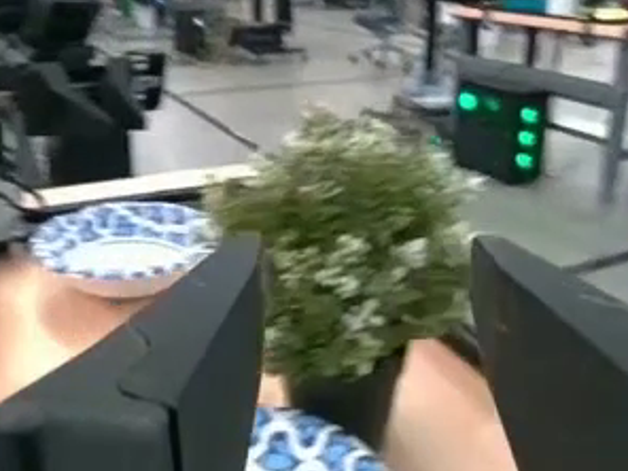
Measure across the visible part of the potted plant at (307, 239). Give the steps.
True size ≈ 15.3 cm
Edge pixels: (222, 184), (446, 330)
Size in the image = √((446 - 222)² + (330 - 184)²) = 267 px
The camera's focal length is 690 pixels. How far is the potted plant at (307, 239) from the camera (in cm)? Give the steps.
Depth = focal length · true size / size in the image = 690 · 15.3 / 267 = 39.5 cm
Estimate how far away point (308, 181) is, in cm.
36.9
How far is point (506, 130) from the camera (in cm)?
356.1
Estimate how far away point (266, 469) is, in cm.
41.8
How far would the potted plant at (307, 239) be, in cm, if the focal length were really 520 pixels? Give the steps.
Depth = focal length · true size / size in the image = 520 · 15.3 / 267 = 29.8 cm
